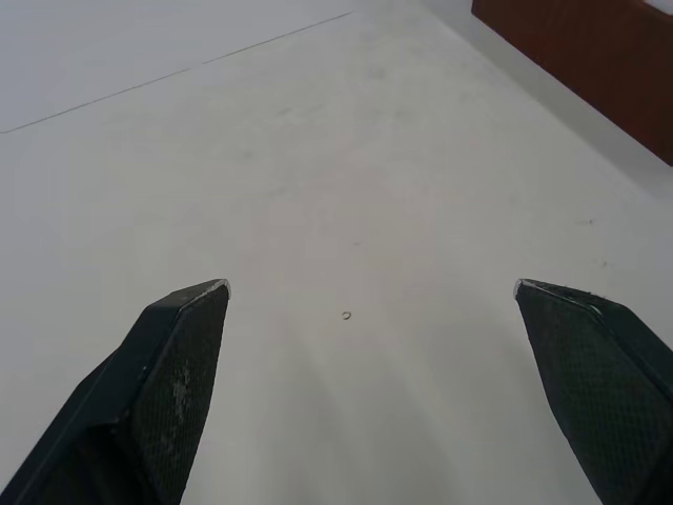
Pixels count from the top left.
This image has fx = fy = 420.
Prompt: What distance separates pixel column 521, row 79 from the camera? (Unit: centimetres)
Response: 24.0 cm

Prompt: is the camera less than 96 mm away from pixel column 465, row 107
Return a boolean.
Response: False

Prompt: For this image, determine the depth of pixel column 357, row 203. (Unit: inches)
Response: 7.8 in

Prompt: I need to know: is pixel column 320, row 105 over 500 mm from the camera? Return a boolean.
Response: False

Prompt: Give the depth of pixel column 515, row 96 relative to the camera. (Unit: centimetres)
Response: 23.3 cm

